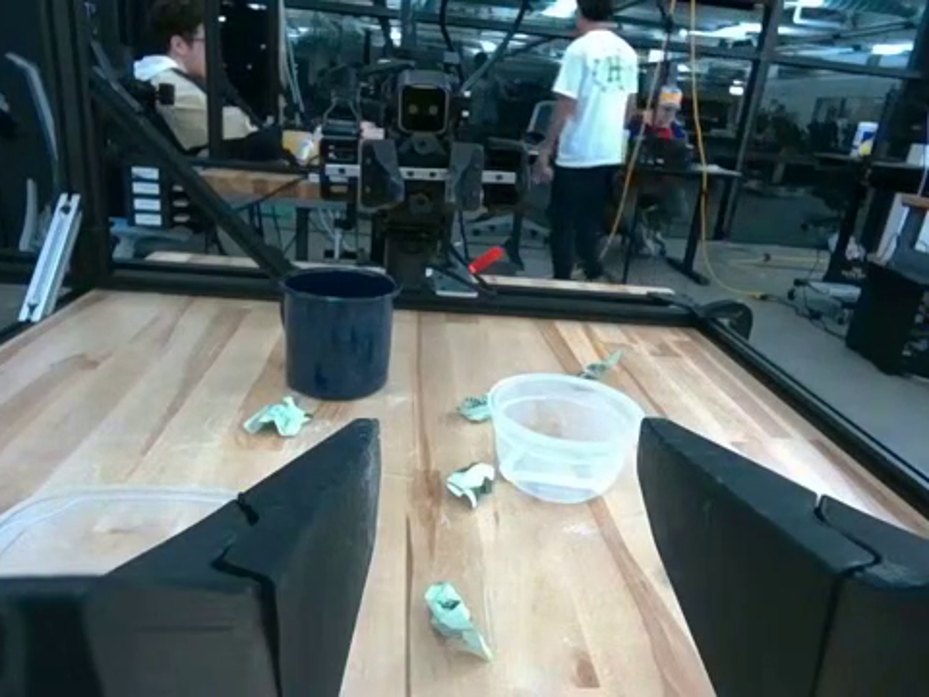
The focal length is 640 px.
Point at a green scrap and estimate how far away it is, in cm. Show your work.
Location: (449, 610)
Edge pixels: (432, 585), (469, 651)
Size in the image = √((469 - 432)² + (651 - 585)²) = 76 px
Real size ≈ 3.6 cm
Depth = focal length × real size / size in the image = 640 × 3.6 / 76 = 30.3 cm
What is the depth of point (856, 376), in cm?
286.1
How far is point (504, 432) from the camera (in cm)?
41.7
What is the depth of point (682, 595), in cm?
9.1
